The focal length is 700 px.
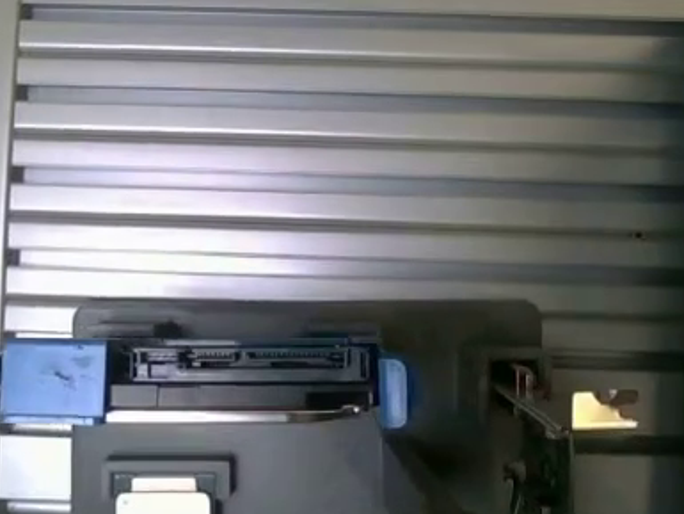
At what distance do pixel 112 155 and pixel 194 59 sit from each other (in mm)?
60

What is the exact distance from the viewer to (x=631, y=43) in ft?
1.112

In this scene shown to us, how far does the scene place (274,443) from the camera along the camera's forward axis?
12.30 inches

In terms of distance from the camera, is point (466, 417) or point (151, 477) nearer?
point (151, 477)

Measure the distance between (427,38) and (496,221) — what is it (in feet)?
0.302

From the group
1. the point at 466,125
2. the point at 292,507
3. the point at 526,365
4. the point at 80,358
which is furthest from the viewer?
the point at 466,125

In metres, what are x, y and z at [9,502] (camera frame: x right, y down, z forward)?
(-0.155, 0.115, 0.312)

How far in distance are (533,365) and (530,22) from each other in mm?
162

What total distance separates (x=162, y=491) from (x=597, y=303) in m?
0.213

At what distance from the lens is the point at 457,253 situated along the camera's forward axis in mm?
329

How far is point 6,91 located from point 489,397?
10.27 inches

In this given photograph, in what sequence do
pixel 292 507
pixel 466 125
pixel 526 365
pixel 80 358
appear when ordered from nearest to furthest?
pixel 80 358
pixel 526 365
pixel 292 507
pixel 466 125

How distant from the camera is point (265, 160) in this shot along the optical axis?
327 millimetres

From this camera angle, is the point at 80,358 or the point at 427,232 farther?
the point at 427,232

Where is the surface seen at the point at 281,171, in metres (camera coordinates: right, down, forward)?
(-0.029, -0.040, 0.327)

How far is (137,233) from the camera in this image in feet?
1.057

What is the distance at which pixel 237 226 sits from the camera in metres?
0.324

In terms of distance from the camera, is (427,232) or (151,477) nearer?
(151,477)

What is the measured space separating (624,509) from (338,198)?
0.636ft

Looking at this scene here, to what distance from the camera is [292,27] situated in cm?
33.2

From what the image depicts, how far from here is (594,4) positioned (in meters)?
0.339

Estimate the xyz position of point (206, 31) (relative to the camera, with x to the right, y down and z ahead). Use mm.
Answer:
(-64, -107, 330)

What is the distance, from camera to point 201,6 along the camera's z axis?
1.087ft
